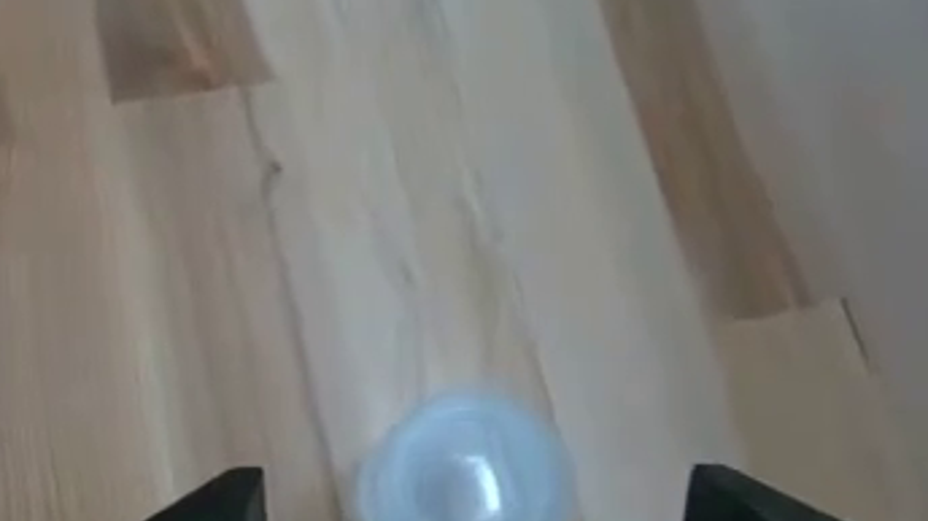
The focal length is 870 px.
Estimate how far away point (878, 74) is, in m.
0.24
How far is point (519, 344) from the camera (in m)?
0.21
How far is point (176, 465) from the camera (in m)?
0.19
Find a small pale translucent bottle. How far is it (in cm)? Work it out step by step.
Position in the image: (462, 508)
Opposite edges: (357, 517), (569, 464)
Size in pixels = √((569 − 357)² + (517 − 464)²) = 219 px
True size ≈ 5.1 cm
Distance from the camera = focal length × true size ÷ size in pixels = 870 × 5.1 ÷ 219 = 20.3 cm
